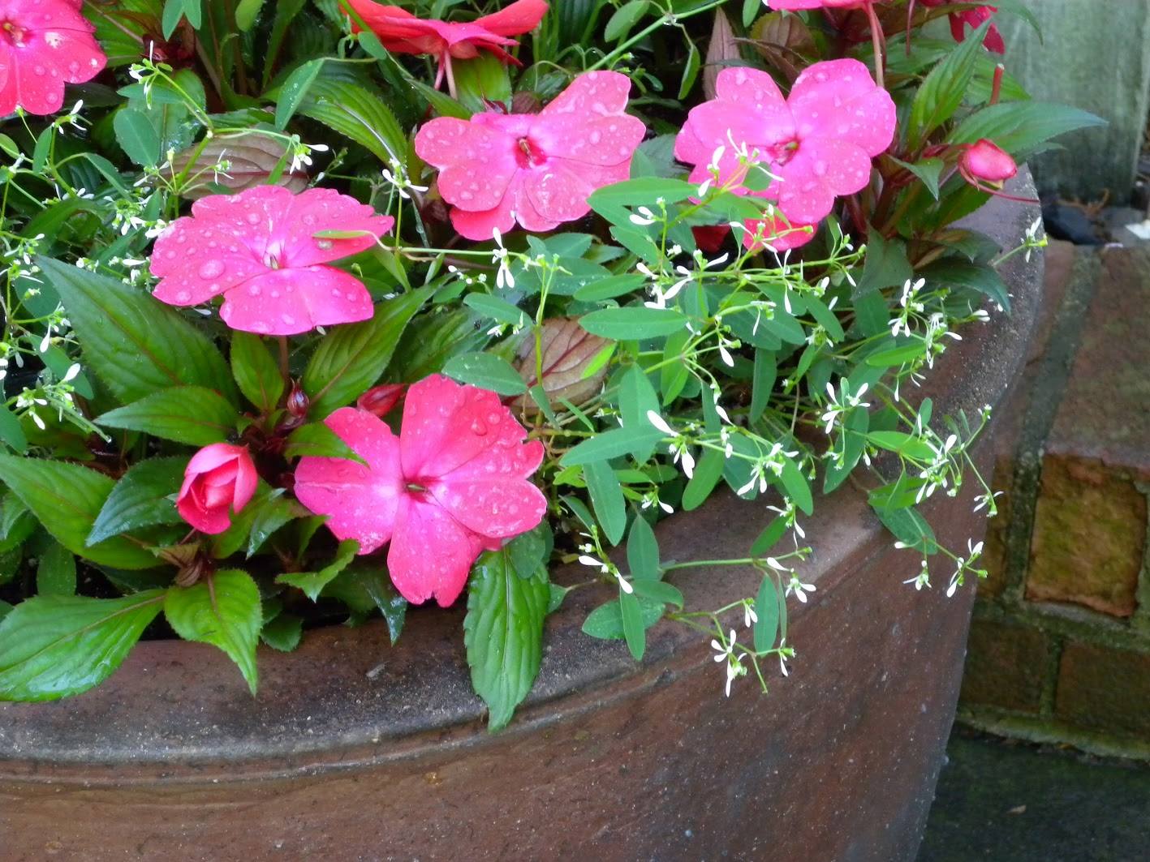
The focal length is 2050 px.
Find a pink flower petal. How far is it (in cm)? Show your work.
Pixel: (295, 302)
Endpoints: (220, 308), (370, 294)
Size in the image = √((370 - 220)² + (308 - 294)²) = 151 px
True size ≈ 4.2 cm
Depth = focal length · true size / size in the image = 2050 · 4.2 / 151 = 57.0 cm
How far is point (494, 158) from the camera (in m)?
0.619
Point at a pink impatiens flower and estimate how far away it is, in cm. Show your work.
Pixel: (429, 485)
Endpoints: (300, 501), (537, 467)
Size in the image = √((537 - 300)² + (501 - 467)²) = 239 px
True size ≈ 6.8 cm
Depth = focal length · true size / size in the image = 2050 · 6.8 / 239 = 58.3 cm
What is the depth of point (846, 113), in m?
0.622
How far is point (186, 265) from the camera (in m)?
0.570
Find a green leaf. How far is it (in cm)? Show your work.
Pixel: (134, 336)
Endpoints: (37, 262), (230, 398)
Size in the image = √((230 - 37)² + (398 - 262)²) = 236 px
True size ≈ 6.7 cm
Depth = focal length · true size / size in the image = 2050 · 6.7 / 236 = 58.2 cm
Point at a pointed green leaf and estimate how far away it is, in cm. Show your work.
Pixel: (505, 631)
Endpoints: (498, 727), (505, 548)
Size in the image = √((505 - 498)² + (727 - 548)²) = 179 px
True size ≈ 5.1 cm
Depth = focal length · true size / size in the image = 2050 · 5.1 / 179 = 58.4 cm
